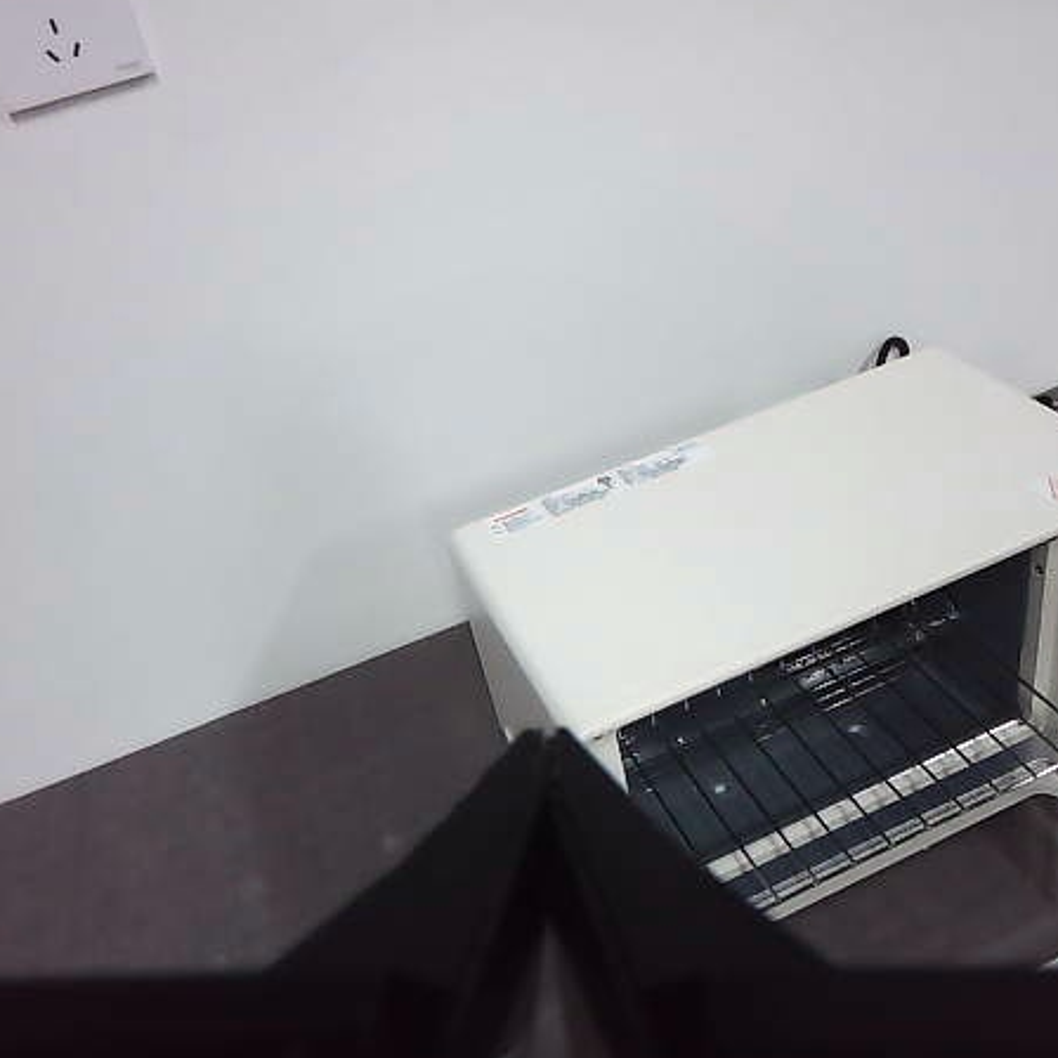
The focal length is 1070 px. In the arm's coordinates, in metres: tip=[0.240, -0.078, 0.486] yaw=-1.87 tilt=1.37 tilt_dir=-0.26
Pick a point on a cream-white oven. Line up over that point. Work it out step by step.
Cream-white oven: at (839, 624)
Where the gripper would land: below the picture
Gap right in the picture ≈ 0.103 m
Gap up in the picture ≈ 0.345 m
Picture right, in the arm's axes = (cos(yaw), sin(yaw)) = (cos(-1.87), sin(-1.87)) = (-0.295, -0.956)
Picture up, in the arm's axes = (-sin(yaw), cos(yaw)) = (0.956, -0.295)
Move = gap right × picture right + gap up × picture up = 0.103 × (-0.295, -0.956) + 0.345 × (0.956, -0.295) = (0.299, -0.200) m
Goal = tip + move = (0.240, -0.078) + (0.299, -0.200) = (0.539, -0.278) m
Distance to move = √(0.299² + (-0.200)²) = 0.360 m
Lined up before moving (within 0.02 m)? 0.360 ≥ 0.02, so no
